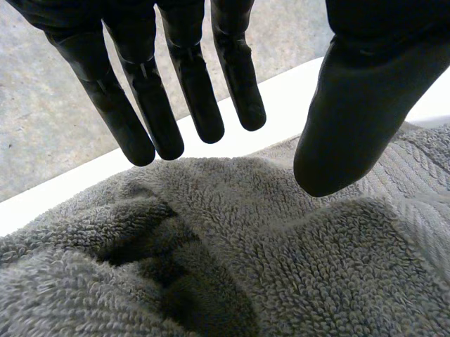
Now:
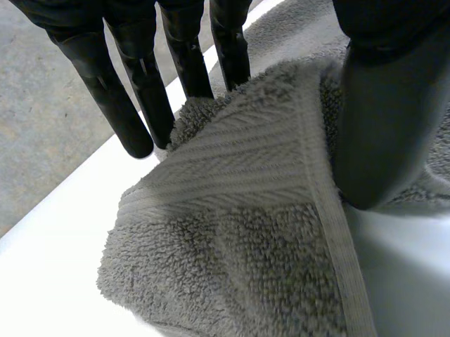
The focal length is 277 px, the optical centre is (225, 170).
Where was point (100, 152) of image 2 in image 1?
[31, 193]
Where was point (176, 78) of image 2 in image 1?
hidden
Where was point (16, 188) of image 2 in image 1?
out of view
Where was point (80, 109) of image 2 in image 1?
[29, 143]
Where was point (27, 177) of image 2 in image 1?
out of view
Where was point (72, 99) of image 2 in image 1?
[22, 131]
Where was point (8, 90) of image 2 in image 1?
out of view
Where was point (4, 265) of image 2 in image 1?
out of view
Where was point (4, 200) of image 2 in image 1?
out of view
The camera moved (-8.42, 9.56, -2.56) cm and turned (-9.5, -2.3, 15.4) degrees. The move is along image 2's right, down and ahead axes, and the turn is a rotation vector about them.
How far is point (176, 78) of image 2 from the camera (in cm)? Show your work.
Same point in image 1: hidden, so can't triangulate
Depth ≈ 70.0 cm
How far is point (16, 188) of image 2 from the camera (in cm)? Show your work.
Same point in image 1: out of view, so can't triangulate
Depth ≈ 60.0 cm
